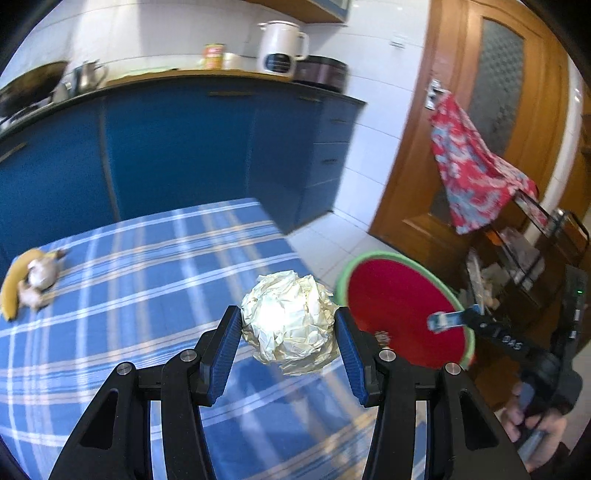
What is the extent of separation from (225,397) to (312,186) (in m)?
1.137

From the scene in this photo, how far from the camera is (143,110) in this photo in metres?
0.383

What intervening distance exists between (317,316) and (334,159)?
1.243 m

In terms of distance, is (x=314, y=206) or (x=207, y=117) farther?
(x=314, y=206)

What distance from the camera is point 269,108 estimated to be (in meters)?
0.671

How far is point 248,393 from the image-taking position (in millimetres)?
168

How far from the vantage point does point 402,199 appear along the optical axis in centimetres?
115.4

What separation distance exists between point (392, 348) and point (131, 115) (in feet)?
2.709

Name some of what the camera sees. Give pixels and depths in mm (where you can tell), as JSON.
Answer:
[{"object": "banana peel", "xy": [15, 281]}, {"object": "blue plaid table", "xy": [148, 259], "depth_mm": 263}, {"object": "wooden door", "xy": [470, 80]}, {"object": "crumpled cream paper ball", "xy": [292, 318], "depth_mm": 100}]

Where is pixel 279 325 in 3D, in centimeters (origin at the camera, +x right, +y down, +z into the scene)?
(-0.5, 3.3, 10.0)

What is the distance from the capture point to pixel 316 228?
1.376 meters

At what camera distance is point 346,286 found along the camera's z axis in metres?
0.302

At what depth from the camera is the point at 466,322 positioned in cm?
19.1

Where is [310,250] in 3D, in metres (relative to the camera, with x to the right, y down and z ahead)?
(0.107, -0.011, 1.212)

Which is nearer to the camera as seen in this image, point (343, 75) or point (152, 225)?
point (152, 225)

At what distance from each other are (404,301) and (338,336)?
1.244 ft

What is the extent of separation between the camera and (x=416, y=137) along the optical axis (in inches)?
37.11

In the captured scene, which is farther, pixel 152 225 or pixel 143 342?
pixel 152 225
